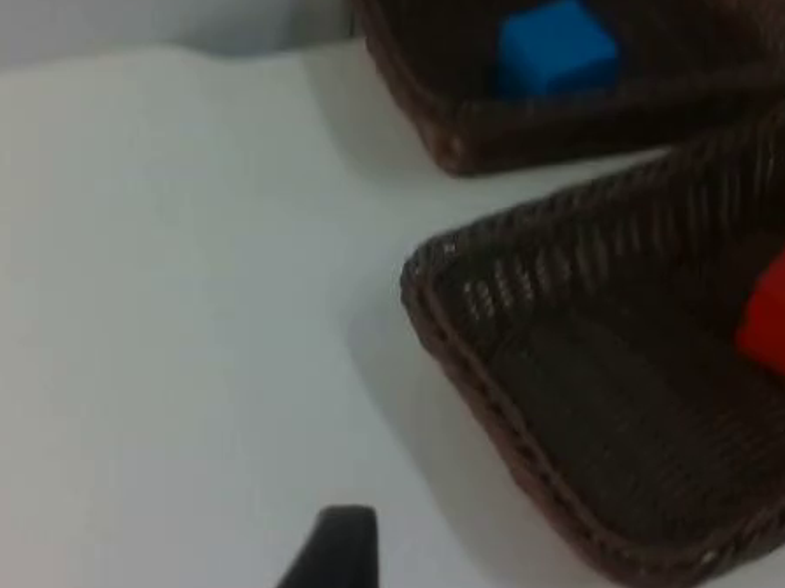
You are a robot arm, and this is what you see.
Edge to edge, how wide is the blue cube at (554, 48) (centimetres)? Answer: 6.3 centimetres
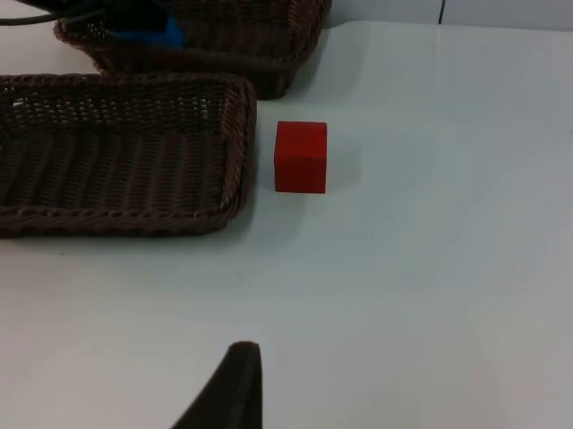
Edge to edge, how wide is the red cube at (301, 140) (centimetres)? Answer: 4.6 centimetres
